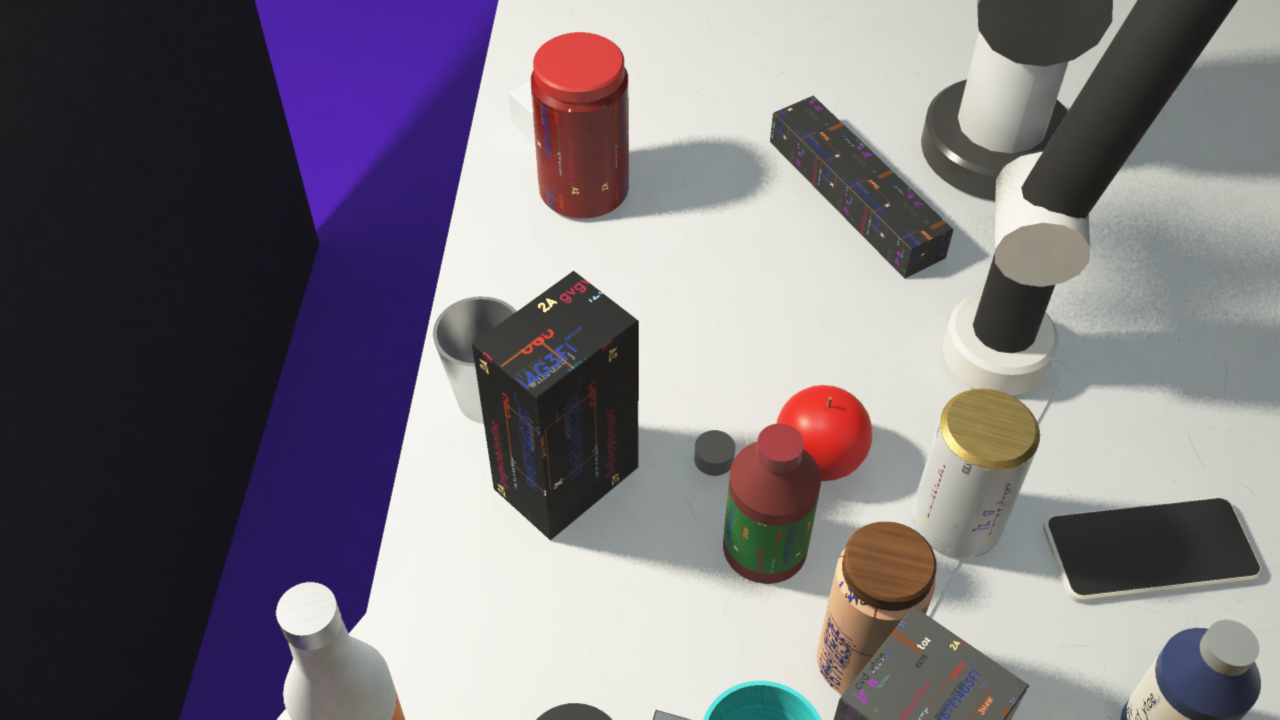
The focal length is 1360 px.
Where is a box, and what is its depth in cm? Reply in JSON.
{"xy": [860, 186], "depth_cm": 116.2}
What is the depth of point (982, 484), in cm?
89.9
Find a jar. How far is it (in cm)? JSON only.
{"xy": [872, 596], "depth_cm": 80.4}
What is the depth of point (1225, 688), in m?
0.81
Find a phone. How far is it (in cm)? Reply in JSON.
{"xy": [1151, 549], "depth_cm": 97.7}
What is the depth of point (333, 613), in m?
0.69
